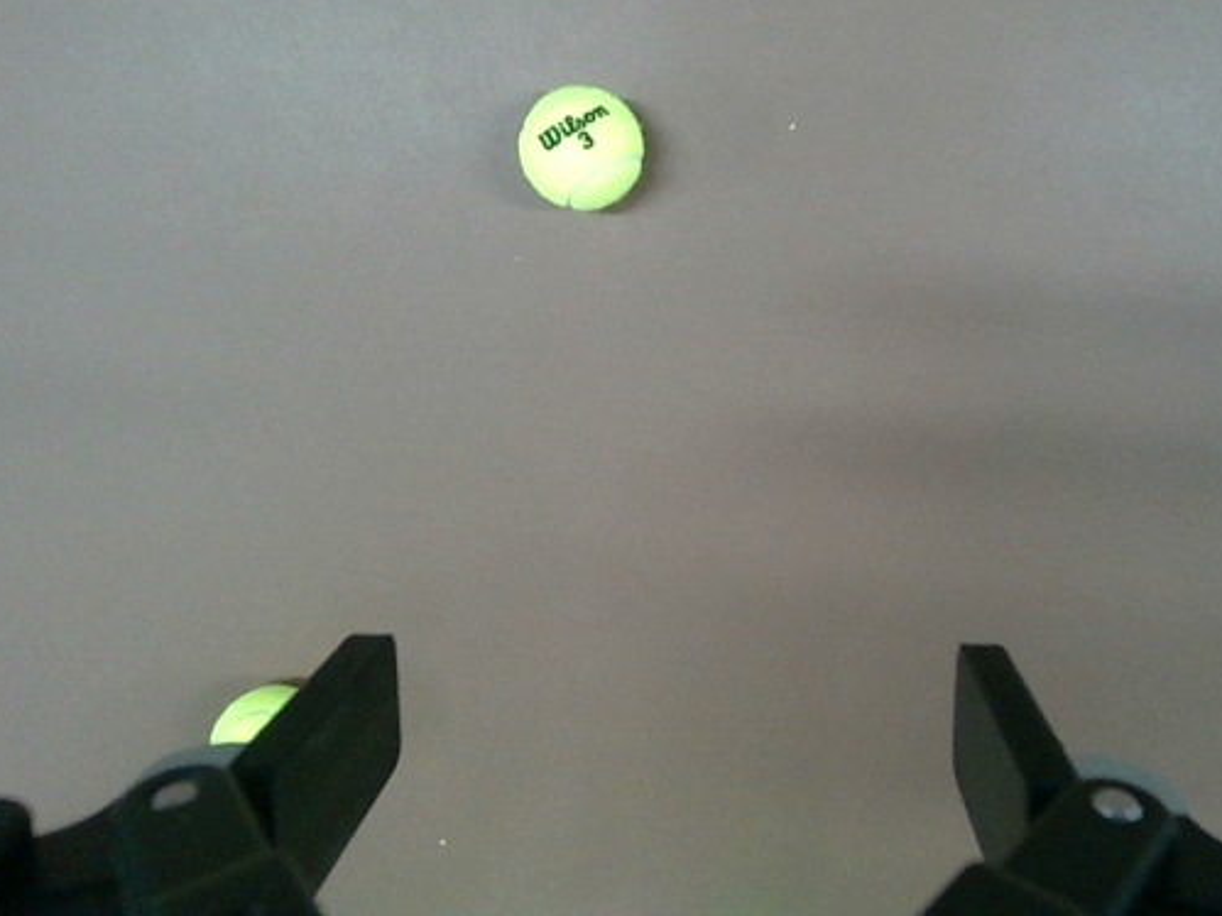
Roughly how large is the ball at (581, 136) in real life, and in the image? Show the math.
True size ≈ 6.6 cm
Edge pixels: (581, 86), (581, 209)
Apparent size = 209 - 86 = 123 px
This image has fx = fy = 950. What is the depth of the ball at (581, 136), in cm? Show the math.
Depth = focal length × true size / apparent size = 950 × 6.6 / 123 = 51.0 cm
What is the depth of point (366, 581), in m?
0.611
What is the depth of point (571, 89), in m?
0.519
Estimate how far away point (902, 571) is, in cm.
61.9
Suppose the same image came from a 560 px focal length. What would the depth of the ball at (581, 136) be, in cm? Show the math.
Depth = focal length × true size / apparent size = 560 × 6.6 / 123 = 30.0 cm
